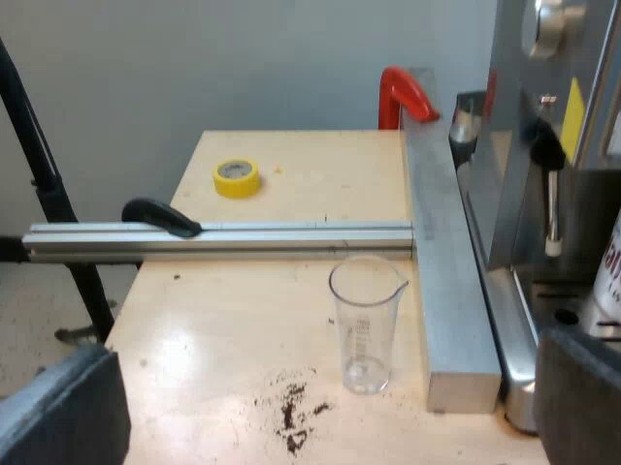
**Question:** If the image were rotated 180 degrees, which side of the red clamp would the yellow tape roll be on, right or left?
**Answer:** right

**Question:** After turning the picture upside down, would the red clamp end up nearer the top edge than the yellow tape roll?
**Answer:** no

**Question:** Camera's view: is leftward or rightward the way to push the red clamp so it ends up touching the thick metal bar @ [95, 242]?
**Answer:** leftward

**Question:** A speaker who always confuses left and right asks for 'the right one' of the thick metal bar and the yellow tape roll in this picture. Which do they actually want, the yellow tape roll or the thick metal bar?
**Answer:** the thick metal bar

